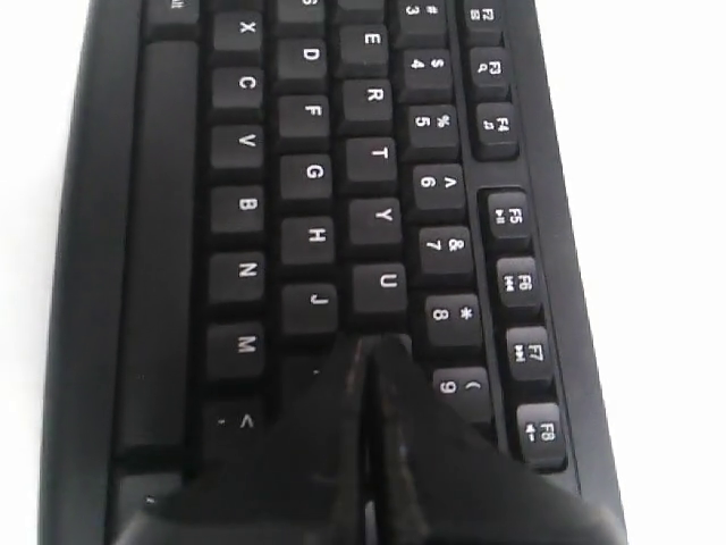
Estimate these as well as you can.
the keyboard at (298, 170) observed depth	16.0cm
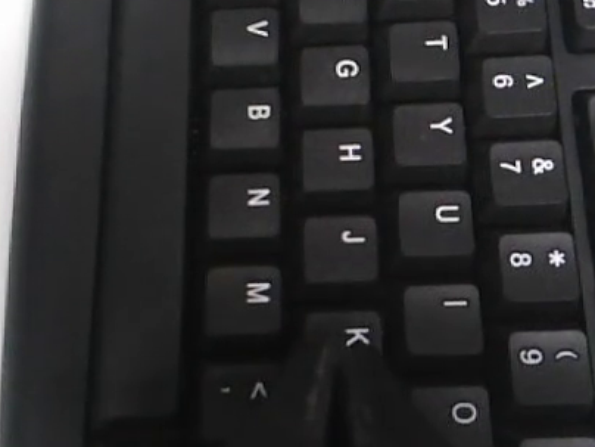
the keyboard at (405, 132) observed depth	14.9cm
